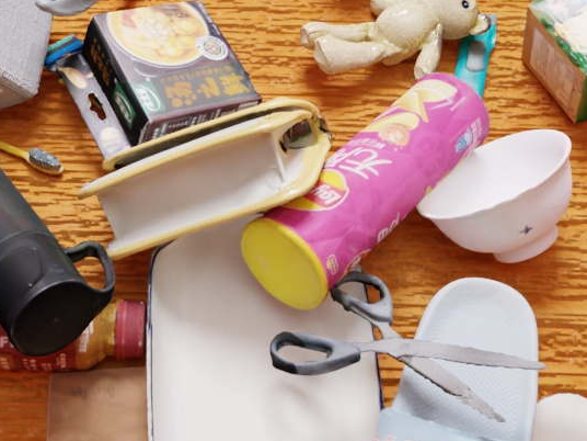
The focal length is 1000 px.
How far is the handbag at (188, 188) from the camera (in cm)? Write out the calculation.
Opposite edges: (81, 197), (321, 117)
Real size across the line of sight ≈ 18.5 cm
Apparent size = √((321 − 81)² + (197 − 117)²) = 253 px
Distance from the camera = focal length × real size / apparent size = 1000 × 18.5 / 253 = 73.1 cm
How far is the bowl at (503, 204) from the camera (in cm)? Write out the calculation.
Opposite edges: (417, 204), (569, 203)
Real size across the line of sight ≈ 11.1 cm
Apparent size = √((569 − 417)² + (204 − 203)²) = 152 px
Distance from the camera = focal length × real size / apparent size = 1000 × 11.1 / 152 = 73.0 cm
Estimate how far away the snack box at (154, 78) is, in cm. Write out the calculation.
Opposite edges: (71, 95), (226, 40)
Real size across the line of sight ≈ 13.1 cm
Apparent size = √((226 − 71)² + (95 − 40)²) = 164 px
Distance from the camera = focal length × real size / apparent size = 1000 × 13.1 / 164 = 79.9 cm
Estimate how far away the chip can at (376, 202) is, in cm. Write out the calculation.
Opposite edges: (261, 285), (465, 83)
Real size across the line of sight ≈ 20.6 cm
Apparent size = √((465 − 261)² + (285 − 83)²) = 287 px
Distance from the camera = focal length × real size / apparent size = 1000 × 20.6 / 287 = 71.8 cm
